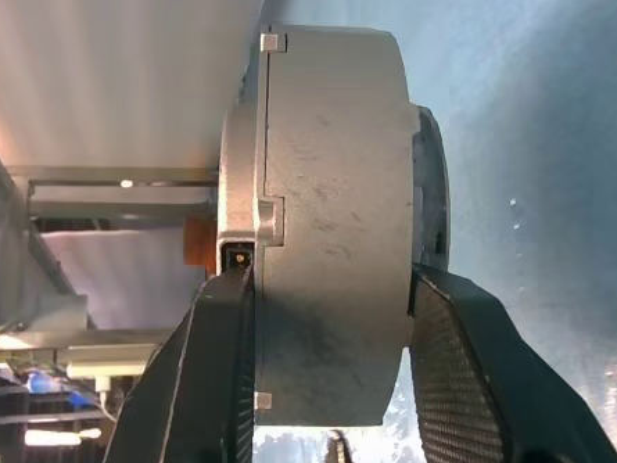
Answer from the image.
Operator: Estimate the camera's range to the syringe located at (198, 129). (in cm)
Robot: I can't spot any syringe.
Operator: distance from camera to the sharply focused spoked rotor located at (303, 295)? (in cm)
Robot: I can't tell, because I don't see any sharply focused spoked rotor.
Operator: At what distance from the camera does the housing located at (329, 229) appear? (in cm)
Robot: 8.8 cm
